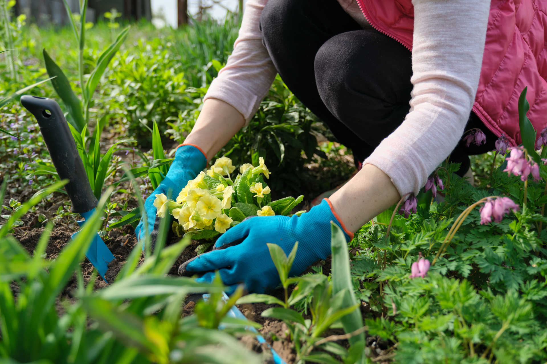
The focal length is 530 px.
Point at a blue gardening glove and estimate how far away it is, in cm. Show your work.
Position in the image: (254, 251)
Edge pixels: (180, 274), (340, 223)
Span in the image = √((340 - 180)² + (274 - 223)²) = 168 px
True span ≈ 20.1 cm
Distance from the camera = focal length × true span / span in the image = 530 × 20.1 / 168 = 63.4 cm
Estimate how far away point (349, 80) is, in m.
0.767
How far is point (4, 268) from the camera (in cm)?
42.2
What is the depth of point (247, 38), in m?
0.911
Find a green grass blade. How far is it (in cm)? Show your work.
Position in the image: (344, 285)
Edge pixels: (331, 221), (361, 350)
Span in the image = √((361 - 331)² + (350 - 221)²) = 132 px
True span ≈ 13.3 cm
Distance from the camera = focal length × true span / span in the image = 530 × 13.3 / 132 = 53.4 cm
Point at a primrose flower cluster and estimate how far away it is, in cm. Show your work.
Position in the image: (221, 198)
Edge pixels: (157, 213), (295, 199)
Span in the image = √((295 - 157)² + (213 - 199)²) = 139 px
True span ≈ 19.1 cm
Distance from the camera = focal length × true span / span in the image = 530 × 19.1 / 139 = 72.8 cm
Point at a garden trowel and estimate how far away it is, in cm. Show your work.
Position in the image: (68, 170)
Edge pixels: (37, 96), (104, 280)
Span in the image = √((104 - 37)² + (280 - 96)²) = 196 px
True span ≈ 24.8 cm
Distance from the camera = focal length × true span / span in the image = 530 × 24.8 / 196 = 67.1 cm
